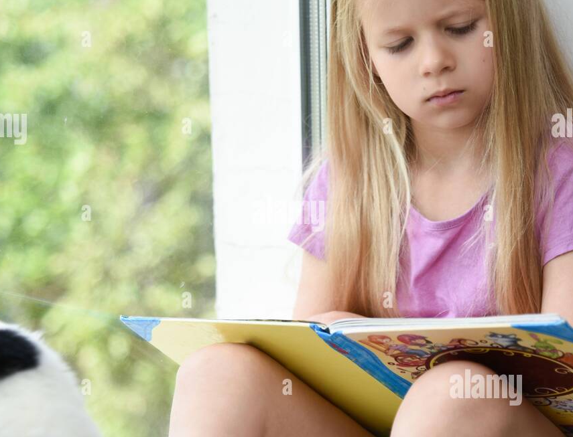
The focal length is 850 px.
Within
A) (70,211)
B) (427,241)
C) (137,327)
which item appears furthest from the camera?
(70,211)

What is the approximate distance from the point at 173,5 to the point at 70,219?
40 cm

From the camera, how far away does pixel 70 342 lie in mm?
1157

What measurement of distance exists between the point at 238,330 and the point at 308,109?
0.59 meters

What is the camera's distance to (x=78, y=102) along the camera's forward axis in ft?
3.98

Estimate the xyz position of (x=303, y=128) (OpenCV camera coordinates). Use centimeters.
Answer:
(3, -14, 134)

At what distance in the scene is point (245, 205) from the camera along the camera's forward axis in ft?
4.49

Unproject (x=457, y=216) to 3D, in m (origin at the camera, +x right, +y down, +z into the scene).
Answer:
(0.20, 0.00, 1.01)

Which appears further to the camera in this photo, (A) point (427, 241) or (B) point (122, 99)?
(B) point (122, 99)

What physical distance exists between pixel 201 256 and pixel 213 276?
39mm

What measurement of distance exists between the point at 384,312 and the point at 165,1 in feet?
2.10

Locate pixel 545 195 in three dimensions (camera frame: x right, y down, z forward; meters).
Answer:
(0.29, -0.02, 0.94)

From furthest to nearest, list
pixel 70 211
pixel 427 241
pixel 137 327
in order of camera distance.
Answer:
1. pixel 70 211
2. pixel 427 241
3. pixel 137 327

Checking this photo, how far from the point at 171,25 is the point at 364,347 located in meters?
0.80

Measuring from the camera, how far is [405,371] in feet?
2.51

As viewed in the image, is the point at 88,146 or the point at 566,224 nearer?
the point at 566,224

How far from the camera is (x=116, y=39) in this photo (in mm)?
1285

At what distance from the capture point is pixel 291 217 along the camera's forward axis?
4.39ft

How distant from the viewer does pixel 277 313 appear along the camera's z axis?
136cm

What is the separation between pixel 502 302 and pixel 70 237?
62 centimetres

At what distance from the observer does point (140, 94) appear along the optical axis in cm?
132

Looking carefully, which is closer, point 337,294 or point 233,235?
point 337,294

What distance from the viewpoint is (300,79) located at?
1.33 meters
